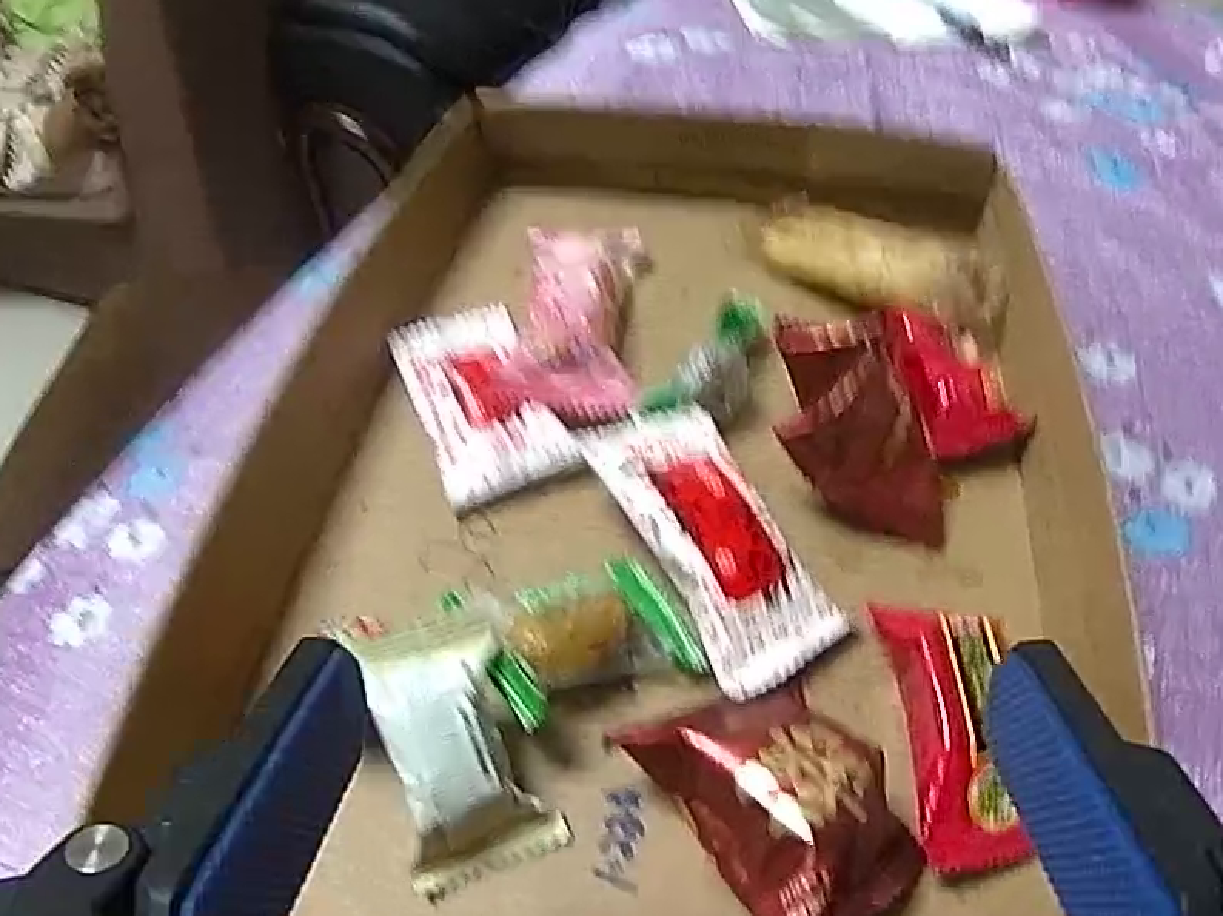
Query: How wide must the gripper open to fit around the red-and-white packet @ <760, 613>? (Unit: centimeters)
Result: Roughly 2.8 centimeters.
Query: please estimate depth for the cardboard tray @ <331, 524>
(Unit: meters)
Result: Estimated at 0.245 meters.
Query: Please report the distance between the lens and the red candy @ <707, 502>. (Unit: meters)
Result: Roughly 0.224 meters.
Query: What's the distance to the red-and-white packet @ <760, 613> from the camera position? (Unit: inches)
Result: Looks like 8.4 inches.
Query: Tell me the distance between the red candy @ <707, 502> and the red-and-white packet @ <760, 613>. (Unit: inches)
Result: I'd say 1.2 inches.
